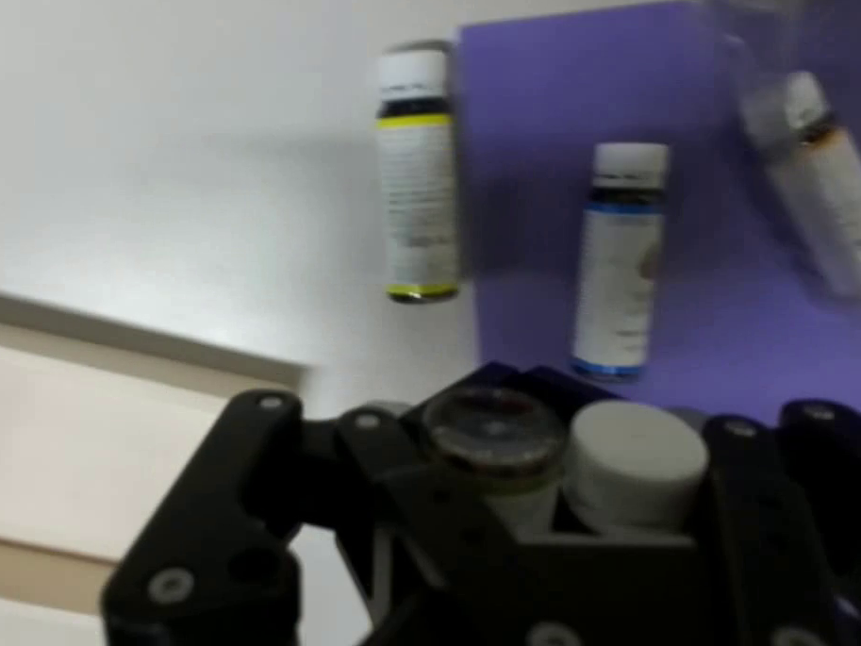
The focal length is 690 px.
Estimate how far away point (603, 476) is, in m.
0.109
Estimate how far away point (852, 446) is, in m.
0.113
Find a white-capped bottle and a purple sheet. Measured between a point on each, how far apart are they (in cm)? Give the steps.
White-capped bottle: pixel (622, 218), depth ≈ 22.0 cm
Purple sheet: pixel (585, 78), depth ≈ 23.3 cm
Gap in the image plane ≈ 4.9 cm
Depth gap = 23.3 - 22.0 = 1.3 cm
Total distance = √(gap in the image plane² + depth gap²) = √(4.9² + 1.3²) = 5.1 cm
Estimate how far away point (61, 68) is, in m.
0.228
